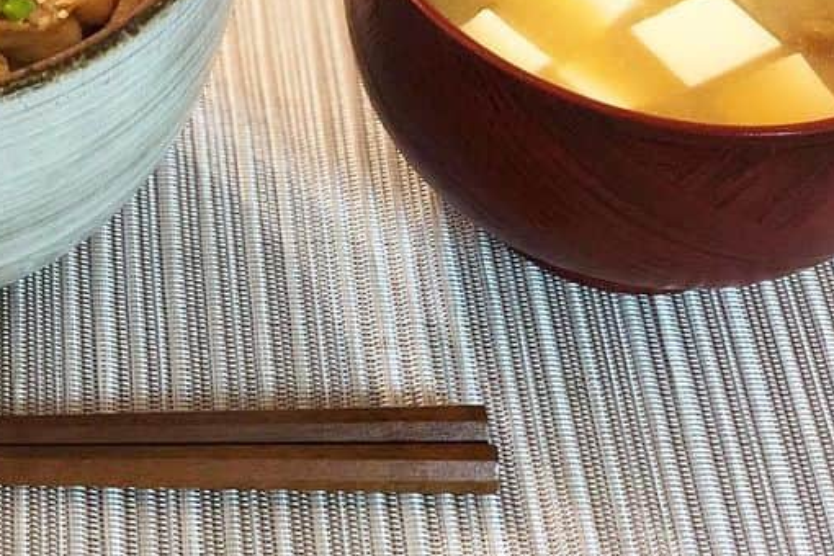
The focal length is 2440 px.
How far off is the tofu cube @ (x=703, y=38) from whoever took this picture? Use a full sentence.
In this image, the depth of the tofu cube @ (x=703, y=38) is roughly 0.455 m.

